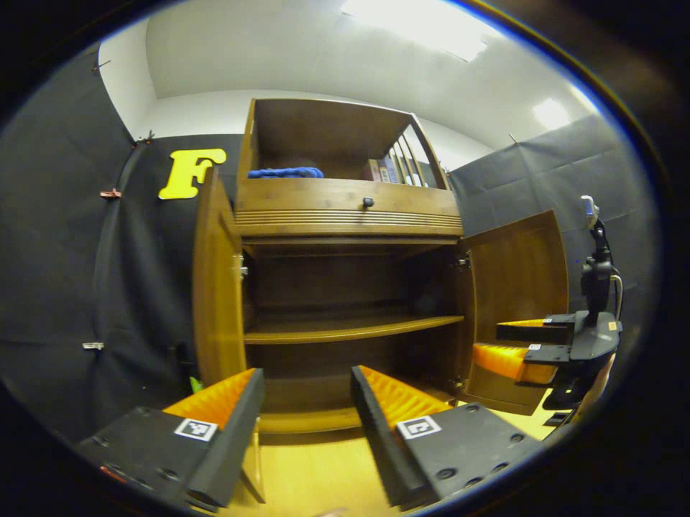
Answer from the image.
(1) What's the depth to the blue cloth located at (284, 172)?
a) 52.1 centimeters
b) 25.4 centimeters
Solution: a
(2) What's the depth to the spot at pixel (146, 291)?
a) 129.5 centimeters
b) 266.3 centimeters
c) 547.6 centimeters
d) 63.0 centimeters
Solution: d
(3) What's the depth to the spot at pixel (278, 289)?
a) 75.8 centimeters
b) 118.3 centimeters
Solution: a
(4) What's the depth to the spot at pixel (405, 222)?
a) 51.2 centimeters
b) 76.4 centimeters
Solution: a
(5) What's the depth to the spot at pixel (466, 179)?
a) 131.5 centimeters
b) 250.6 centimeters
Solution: a
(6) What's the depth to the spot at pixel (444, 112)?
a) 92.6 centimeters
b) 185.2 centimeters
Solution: b
